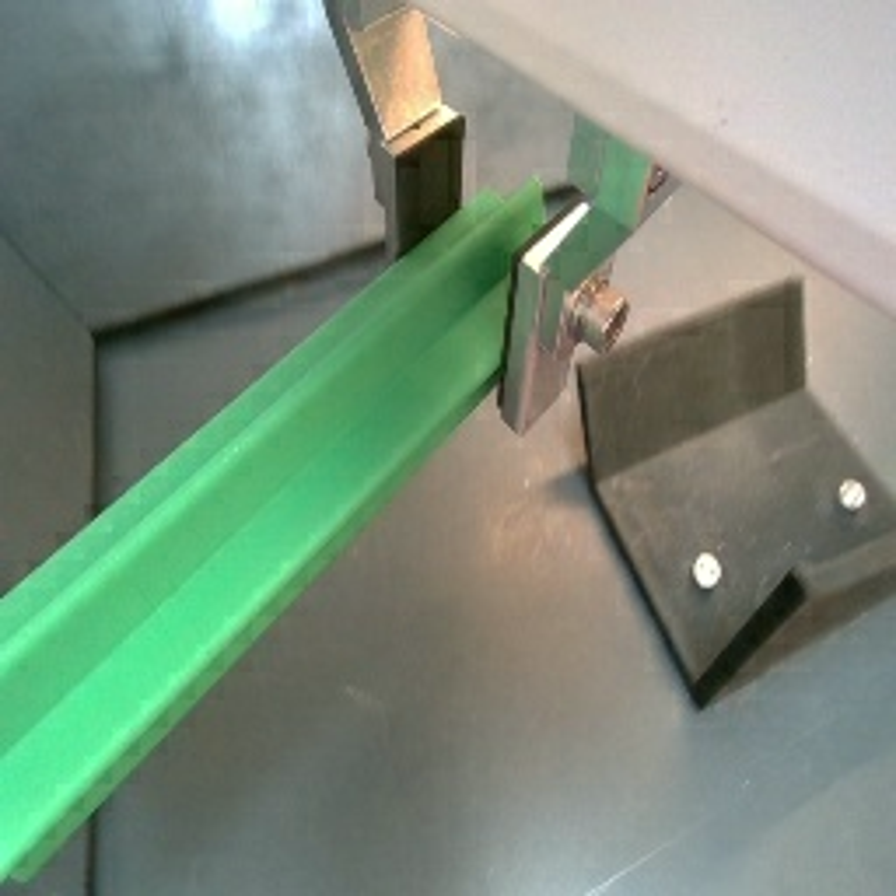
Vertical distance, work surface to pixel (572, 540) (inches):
0.0
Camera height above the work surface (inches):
8.0
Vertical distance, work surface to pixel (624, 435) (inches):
0.6
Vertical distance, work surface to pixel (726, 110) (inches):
6.8
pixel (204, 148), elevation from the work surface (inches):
1.9
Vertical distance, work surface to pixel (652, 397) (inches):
0.9
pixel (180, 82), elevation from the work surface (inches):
2.6
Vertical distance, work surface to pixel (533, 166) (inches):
0.7
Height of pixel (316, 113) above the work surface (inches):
1.9
